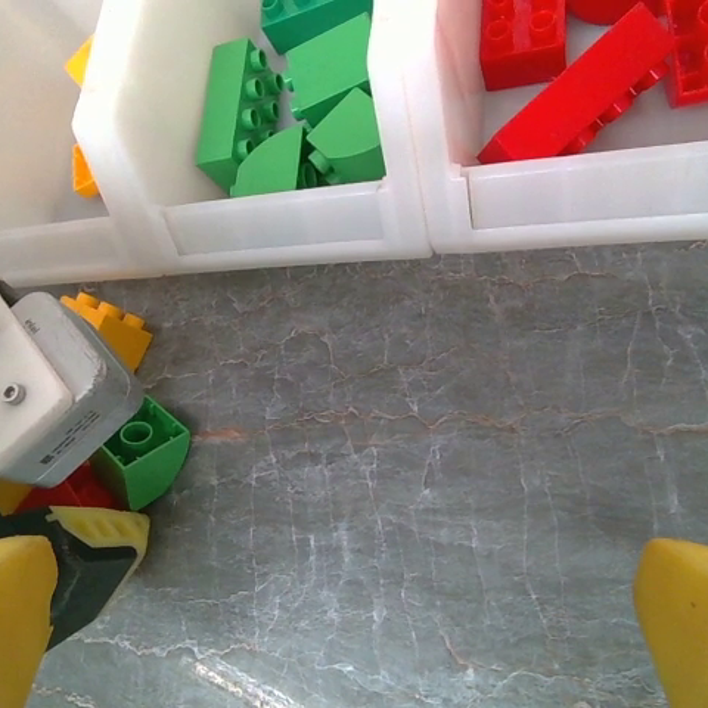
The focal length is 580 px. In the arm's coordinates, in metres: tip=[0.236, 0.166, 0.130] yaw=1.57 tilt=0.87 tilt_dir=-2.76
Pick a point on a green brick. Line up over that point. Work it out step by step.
Green brick: at (242, 109)
Where the gripper would land: (486, 555)
Gap right in the image ≈ -0.083 m
Gap up in the image ≈ 0.184 m
Image right, in the arm's axes = (cos(yaw), sin(yaw)) = (cos(1.57), sin(1.57)) = (0.001, 1.000)
Image up, in the arm's axes = (-sin(yaw), cos(yaw)) = (-1.000, 0.001)
Move = gap right · image right + gap up · image up = -0.083 · (0.001, 1.000) + 0.184 · (-1.000, 0.001) = (-0.184, -0.083) m
New position = tip + move = (0.236, 0.166) + (-0.184, -0.083) = (0.052, 0.083) m
Distance to move = √((-0.184)² + (-0.083)²) = 0.202 m
Already lined up (within 0.02 m)? 0.202 ≥ 0.02, so no
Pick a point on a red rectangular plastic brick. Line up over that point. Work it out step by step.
Red rectangular plastic brick: at (623, 65)
Where the gripper would land: (486, 555)
Gap right in the image ≈ 0.065 m
Gap up in the image ≈ 0.150 m
Image right, in the arm's axes = (cos(yaw), sin(yaw)) = (cos(1.57), sin(1.57)) = (0.001, 1.000)
Image up, in the arm's axes = (-sin(yaw), cos(yaw)) = (-1.000, 0.001)
Move = gap right · image right + gap up · image up = 0.065 · (0.001, 1.000) + 0.150 · (-1.000, 0.001) = (-0.150, 0.065) m
New position = tip + move = (0.236, 0.166) + (-0.150, 0.065) = (0.086, 0.231) m
Distance to move = √((-0.150)² + 0.065²) = 0.163 m
Already lined up (within 0.02 m)? 0.163 ≥ 0.02, so no
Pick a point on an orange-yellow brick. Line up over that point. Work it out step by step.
Orange-yellow brick: at (121, 331)
Where the gripper would land: (486, 555)
Gap right in the image ≈ -0.152 m
Gap up in the image ≈ 0.096 m
Image right, in the arm's axes = (cos(yaw), sin(yaw)) = (cos(1.57), sin(1.57)) = (0.001, 1.000)
Image up, in the arm's axes = (-sin(yaw), cos(yaw)) = (-1.000, 0.001)
Move = gap right · image right + gap up · image up = -0.152 · (0.001, 1.000) + 0.096 · (-1.000, 0.001) = (-0.096, -0.152) m
New position = tip + move = (0.236, 0.166) + (-0.096, -0.152) = (0.140, 0.014) m
Distance to move = √((-0.096)² + (-0.152)²) = 0.180 m
Already lined up (within 0.02 m)? 0.180 ≥ 0.02, so no
